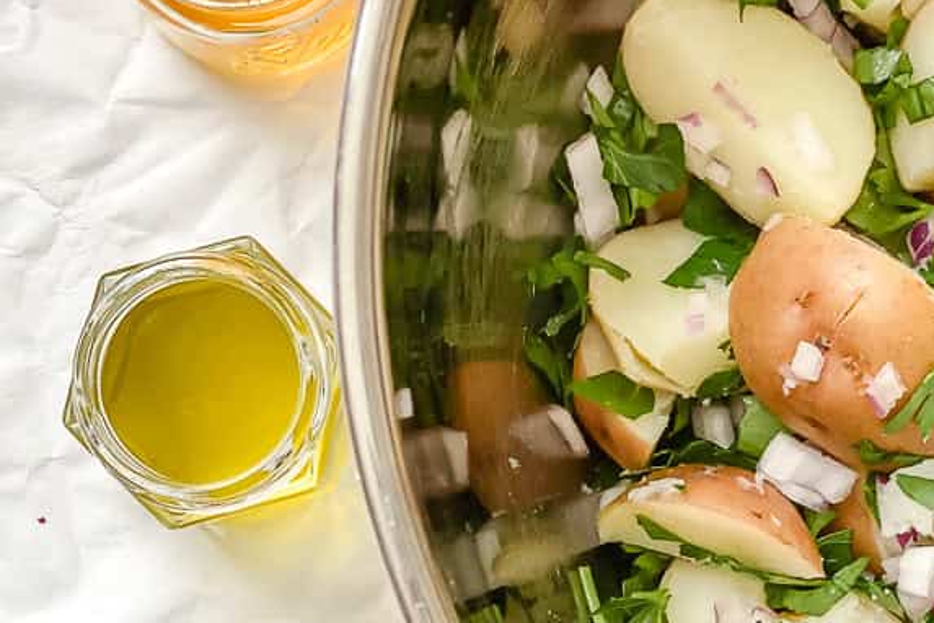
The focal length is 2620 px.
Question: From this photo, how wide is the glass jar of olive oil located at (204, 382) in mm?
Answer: 57 millimetres

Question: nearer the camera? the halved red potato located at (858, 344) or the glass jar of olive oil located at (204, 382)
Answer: the halved red potato

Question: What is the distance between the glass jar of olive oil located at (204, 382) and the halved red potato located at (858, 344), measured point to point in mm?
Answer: 164 millimetres

